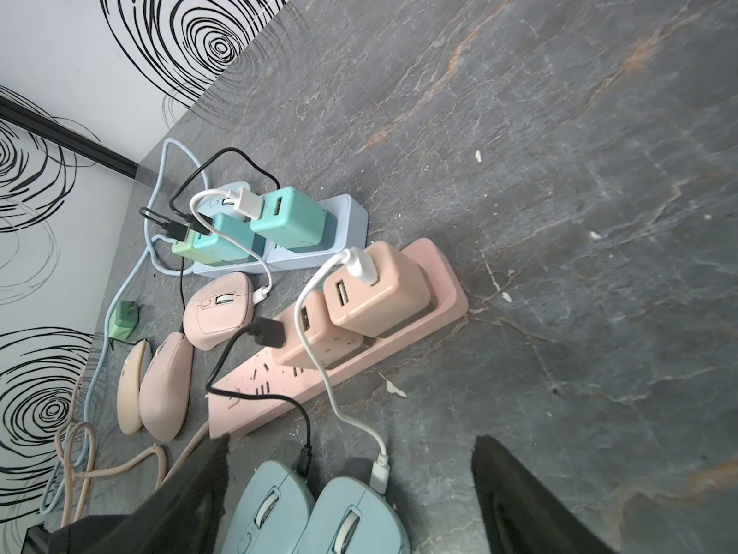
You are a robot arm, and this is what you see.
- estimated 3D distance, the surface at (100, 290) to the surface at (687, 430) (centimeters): 92.1
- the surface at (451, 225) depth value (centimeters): 20.5
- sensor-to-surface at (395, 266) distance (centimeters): 13.5
